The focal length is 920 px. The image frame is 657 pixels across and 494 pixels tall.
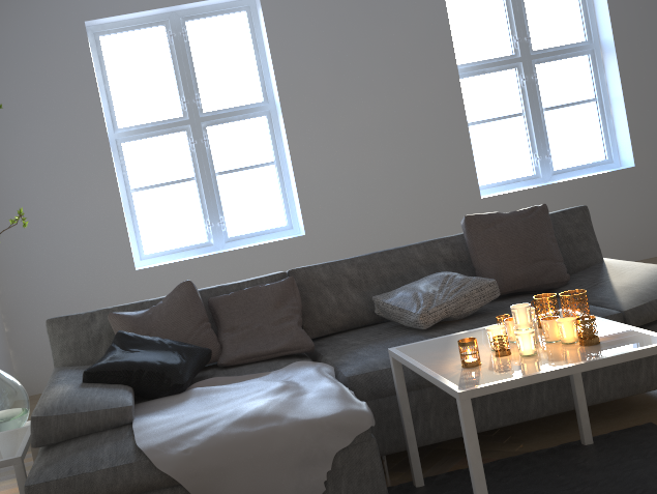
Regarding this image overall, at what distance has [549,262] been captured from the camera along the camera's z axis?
4.14 metres

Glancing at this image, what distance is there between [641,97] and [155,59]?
3559 millimetres

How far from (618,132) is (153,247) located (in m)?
3.56

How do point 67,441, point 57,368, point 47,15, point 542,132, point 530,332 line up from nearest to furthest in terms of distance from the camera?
1. point 530,332
2. point 67,441
3. point 57,368
4. point 47,15
5. point 542,132

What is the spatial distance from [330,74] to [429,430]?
11.7 ft

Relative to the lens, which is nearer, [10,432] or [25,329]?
[10,432]

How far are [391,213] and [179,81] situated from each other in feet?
5.81

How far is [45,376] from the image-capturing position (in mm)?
6123

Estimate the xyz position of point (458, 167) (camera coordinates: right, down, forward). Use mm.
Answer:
(928, -571, 6638)

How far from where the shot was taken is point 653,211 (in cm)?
697

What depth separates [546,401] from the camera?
3501mm

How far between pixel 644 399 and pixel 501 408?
2.37 feet

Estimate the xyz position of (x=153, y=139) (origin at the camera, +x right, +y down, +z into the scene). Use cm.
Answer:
(-124, -76, 643)

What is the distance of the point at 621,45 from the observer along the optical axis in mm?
6838

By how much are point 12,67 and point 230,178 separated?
5.48 ft

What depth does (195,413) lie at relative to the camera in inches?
120

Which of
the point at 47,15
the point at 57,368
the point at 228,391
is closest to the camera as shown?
the point at 228,391

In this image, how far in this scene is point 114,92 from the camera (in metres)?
6.35

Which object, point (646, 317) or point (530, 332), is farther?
point (646, 317)

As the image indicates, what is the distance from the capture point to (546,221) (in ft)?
13.9

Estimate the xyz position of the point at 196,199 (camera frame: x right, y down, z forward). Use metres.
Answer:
(-0.95, -0.34, 6.51)

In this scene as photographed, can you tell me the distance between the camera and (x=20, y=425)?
3.69 meters

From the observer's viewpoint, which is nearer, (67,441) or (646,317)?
(67,441)
